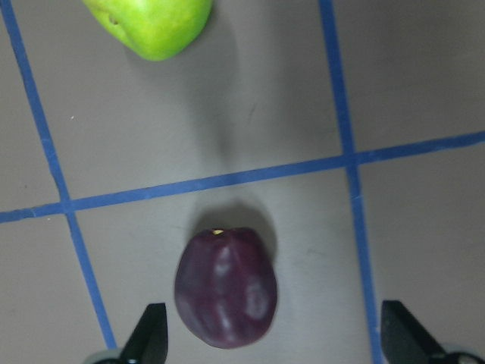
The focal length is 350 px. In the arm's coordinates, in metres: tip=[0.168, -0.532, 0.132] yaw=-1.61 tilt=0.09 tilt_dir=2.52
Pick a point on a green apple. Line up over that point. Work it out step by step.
Green apple: pixel (155, 28)
Going straight down, the gripper lands at: (268, 222)
Gap right in the image: about -0.068 m
Gap up in the image: about 0.140 m
Image right, in the arm's axes = (cos(yaw), sin(yaw)) = (cos(-1.61), sin(-1.61)) = (-0.039, -0.999)
Image up, in the arm's axes = (-sin(yaw), cos(yaw)) = (0.999, -0.039)
Move = gap right * image right + gap up * image up = -0.068 * (-0.039, -0.999) + 0.140 * (0.999, -0.039) = (0.143, 0.062) m
New position = tip + move = (0.168, -0.532) + (0.143, 0.062) = (0.311, -0.470) m
Length of the move = sqrt(0.143^2 + 0.062^2) = 0.156 m
Lined up to begin with (within 0.02 m)? 0.156 >= 0.02, so no
